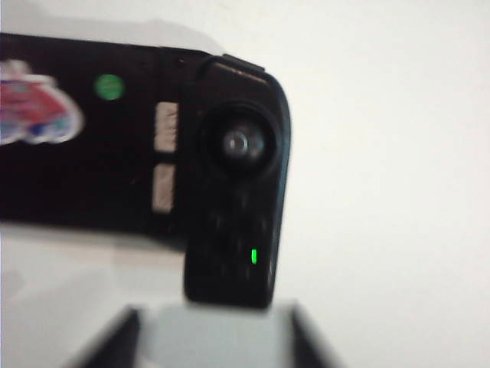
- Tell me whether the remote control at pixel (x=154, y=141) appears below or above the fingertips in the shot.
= above
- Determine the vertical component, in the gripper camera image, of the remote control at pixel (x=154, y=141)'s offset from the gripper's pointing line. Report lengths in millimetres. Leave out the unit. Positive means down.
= -25
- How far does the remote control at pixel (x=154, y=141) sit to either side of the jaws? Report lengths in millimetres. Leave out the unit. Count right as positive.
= -29
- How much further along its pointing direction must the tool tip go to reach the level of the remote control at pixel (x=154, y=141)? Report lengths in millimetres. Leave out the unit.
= 61
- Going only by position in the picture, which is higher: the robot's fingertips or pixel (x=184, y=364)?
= the robot's fingertips
